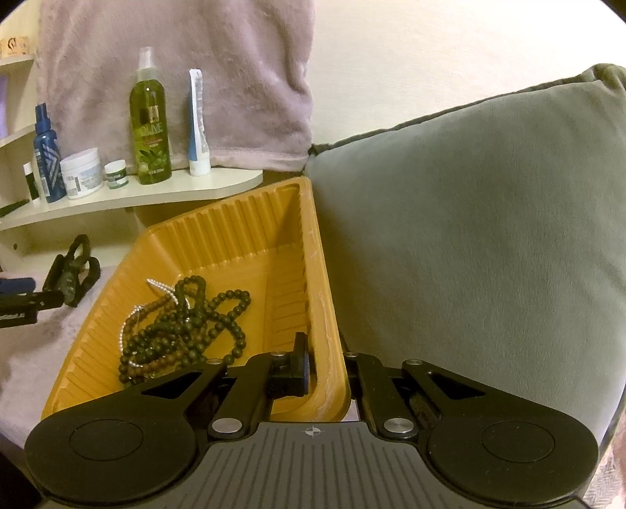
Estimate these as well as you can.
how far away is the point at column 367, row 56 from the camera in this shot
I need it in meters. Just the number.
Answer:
0.329
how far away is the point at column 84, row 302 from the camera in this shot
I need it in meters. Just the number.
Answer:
0.273
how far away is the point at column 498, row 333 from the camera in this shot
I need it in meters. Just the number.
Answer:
0.139
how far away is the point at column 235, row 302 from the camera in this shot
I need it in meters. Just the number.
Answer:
0.266
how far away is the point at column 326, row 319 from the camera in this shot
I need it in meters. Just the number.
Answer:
0.124
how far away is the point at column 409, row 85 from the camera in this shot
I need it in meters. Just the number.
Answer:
0.359
